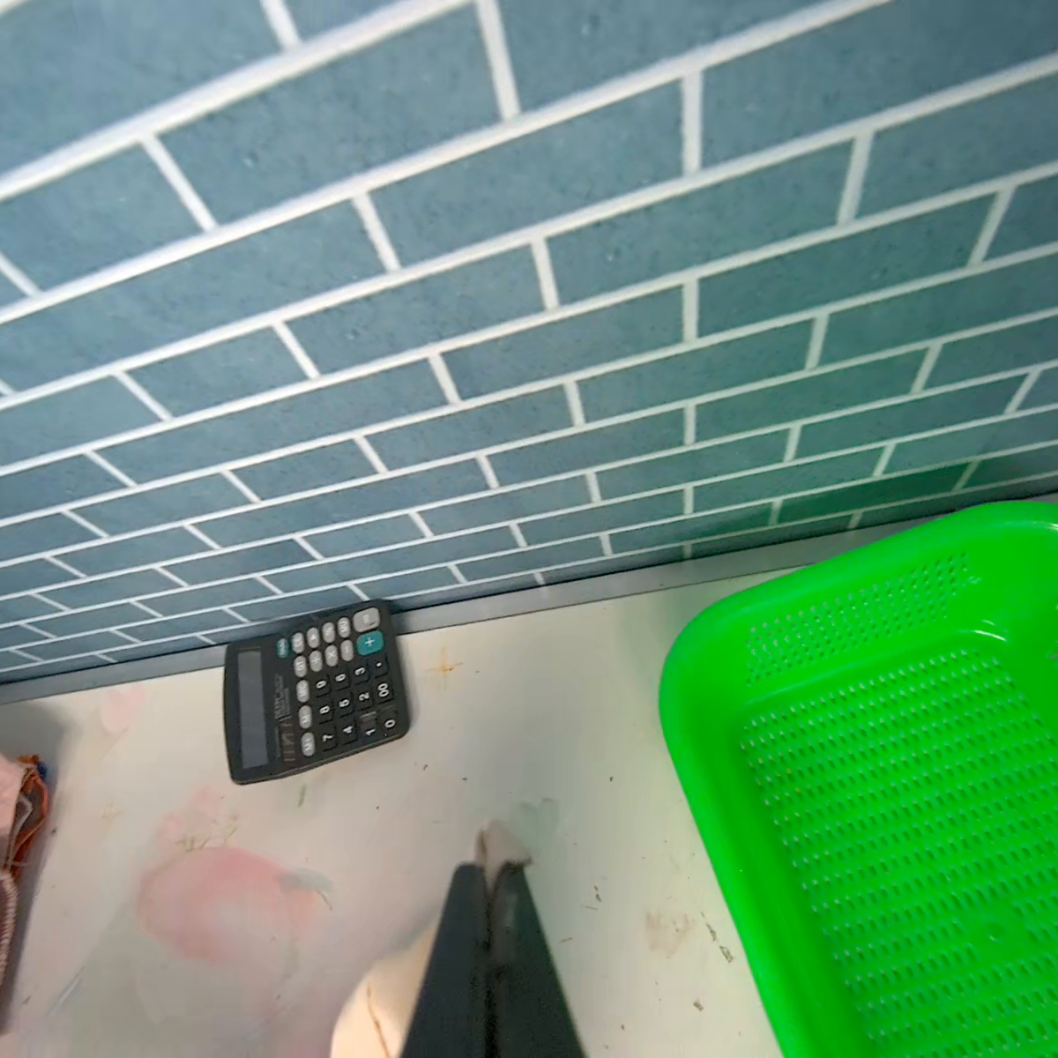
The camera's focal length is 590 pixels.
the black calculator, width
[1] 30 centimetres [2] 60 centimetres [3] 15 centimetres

3

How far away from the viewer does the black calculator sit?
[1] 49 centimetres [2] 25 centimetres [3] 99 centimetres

1

